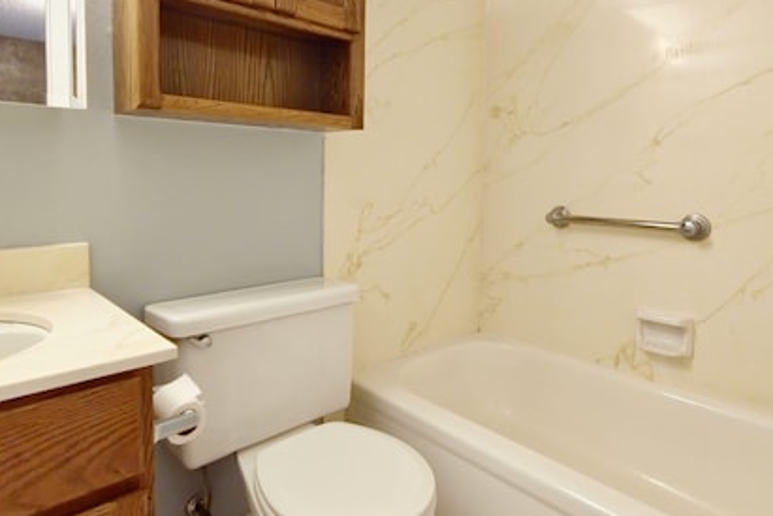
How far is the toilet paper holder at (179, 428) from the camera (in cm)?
90.6
